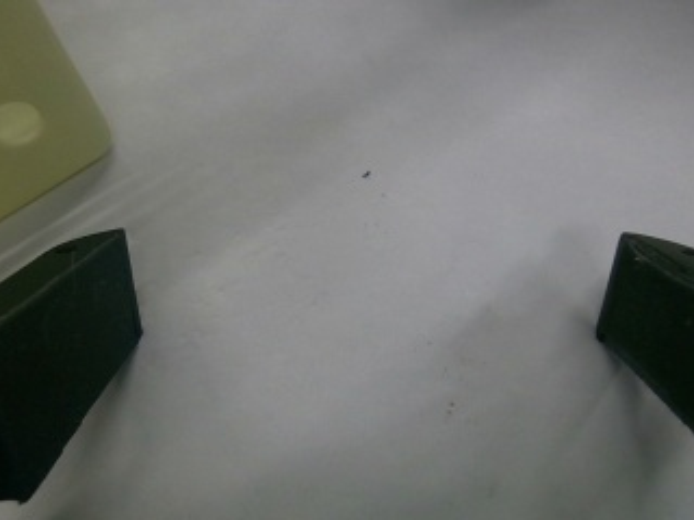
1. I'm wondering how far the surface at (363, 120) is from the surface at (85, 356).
8.1 centimeters
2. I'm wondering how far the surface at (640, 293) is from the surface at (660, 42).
9.8 centimeters
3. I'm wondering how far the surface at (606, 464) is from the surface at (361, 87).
10.0 centimeters
